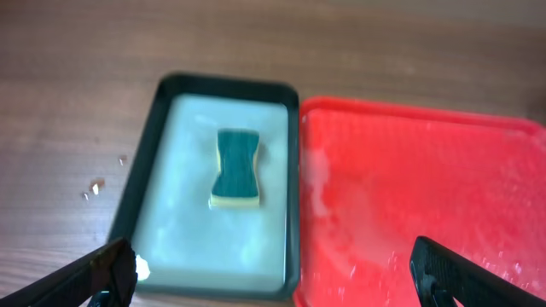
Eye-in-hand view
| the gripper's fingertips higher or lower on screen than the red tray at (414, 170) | lower |
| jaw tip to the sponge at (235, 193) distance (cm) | 21.5 |
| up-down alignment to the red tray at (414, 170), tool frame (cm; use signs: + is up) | -11.5 |
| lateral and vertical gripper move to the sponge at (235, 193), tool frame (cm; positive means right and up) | -4.1, -10.1 |
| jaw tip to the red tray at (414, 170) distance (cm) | 34.5 |
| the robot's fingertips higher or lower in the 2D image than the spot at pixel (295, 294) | higher |
